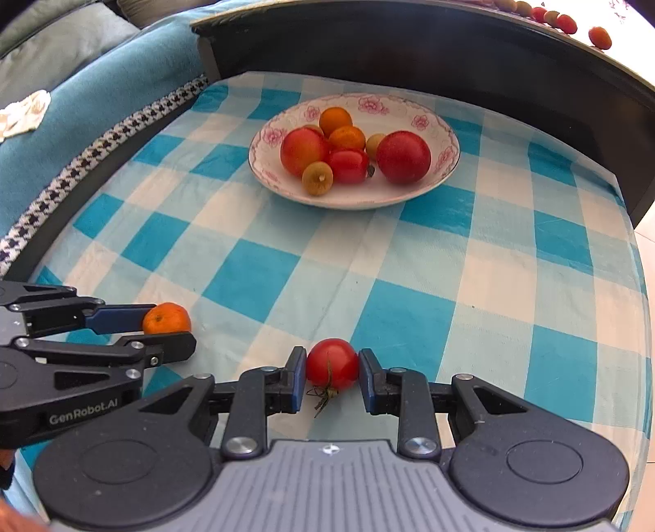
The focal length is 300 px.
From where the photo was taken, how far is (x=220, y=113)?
349mm

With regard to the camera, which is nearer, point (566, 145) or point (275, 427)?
point (275, 427)

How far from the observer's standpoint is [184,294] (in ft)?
0.699

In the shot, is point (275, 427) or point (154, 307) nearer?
point (275, 427)

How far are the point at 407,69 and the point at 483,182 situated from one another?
158 millimetres

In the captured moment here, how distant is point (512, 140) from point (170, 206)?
0.366 metres

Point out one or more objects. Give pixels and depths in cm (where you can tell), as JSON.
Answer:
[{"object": "mandarin", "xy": [166, 317], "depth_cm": 17.3}, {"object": "white floral plate", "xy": [368, 199]}, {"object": "small red tomato", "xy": [333, 364], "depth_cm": 13.4}]

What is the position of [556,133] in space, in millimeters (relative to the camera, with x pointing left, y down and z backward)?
(-262, -175, -247)

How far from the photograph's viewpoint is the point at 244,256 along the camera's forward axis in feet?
0.742

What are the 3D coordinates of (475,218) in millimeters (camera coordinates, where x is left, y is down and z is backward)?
(-118, -53, -222)

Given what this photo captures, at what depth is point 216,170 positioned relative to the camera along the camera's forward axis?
288 millimetres

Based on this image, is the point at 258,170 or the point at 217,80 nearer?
the point at 258,170

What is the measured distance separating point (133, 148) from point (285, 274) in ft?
0.997

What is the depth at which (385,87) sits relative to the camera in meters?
0.296

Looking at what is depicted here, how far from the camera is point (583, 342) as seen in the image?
153 millimetres

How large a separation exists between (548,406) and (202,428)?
0.183m

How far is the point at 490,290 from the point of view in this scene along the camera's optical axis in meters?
0.188

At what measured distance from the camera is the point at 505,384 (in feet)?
0.503
